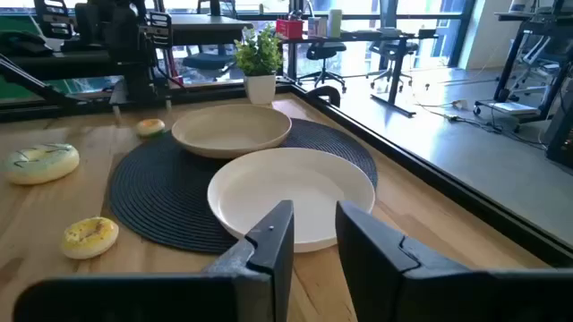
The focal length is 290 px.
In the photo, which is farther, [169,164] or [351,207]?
[169,164]

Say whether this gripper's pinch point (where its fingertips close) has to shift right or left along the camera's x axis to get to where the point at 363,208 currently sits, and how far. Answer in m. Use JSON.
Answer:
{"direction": "right", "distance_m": 0.069}

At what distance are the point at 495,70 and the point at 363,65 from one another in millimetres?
2517

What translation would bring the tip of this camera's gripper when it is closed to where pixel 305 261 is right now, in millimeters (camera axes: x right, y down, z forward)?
(3, 78, 169)

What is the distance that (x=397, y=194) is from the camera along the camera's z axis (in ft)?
1.232

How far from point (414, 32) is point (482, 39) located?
239.5 cm

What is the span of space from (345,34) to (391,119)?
41.83 inches

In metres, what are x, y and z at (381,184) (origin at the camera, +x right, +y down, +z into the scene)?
(0.122, 0.032, 0.396)

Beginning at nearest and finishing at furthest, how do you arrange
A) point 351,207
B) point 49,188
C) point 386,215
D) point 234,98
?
1. point 351,207
2. point 386,215
3. point 49,188
4. point 234,98

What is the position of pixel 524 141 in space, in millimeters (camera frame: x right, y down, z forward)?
(2200, -187, 2725)

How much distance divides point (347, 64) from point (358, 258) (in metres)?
4.062

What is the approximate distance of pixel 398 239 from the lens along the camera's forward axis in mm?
73

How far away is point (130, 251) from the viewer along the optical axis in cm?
28.5

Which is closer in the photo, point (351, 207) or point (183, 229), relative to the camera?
point (351, 207)

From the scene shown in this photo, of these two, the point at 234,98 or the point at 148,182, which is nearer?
the point at 148,182

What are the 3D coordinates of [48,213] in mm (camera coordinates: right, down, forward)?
(-283, 60, 333)

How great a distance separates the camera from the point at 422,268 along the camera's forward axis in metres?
0.058

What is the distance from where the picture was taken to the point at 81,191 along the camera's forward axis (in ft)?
1.219

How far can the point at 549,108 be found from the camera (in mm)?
3140

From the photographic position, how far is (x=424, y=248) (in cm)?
6.8

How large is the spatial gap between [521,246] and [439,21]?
518.1 cm

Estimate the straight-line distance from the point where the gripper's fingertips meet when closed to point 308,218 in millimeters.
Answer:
223

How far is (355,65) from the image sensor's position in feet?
12.824

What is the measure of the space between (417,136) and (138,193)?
278.8 centimetres

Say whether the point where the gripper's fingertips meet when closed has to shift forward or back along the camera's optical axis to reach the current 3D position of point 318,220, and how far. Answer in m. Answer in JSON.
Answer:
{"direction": "forward", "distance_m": 0.215}

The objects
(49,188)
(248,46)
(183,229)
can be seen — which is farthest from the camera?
(248,46)

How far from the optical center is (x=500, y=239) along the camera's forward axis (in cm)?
30.7
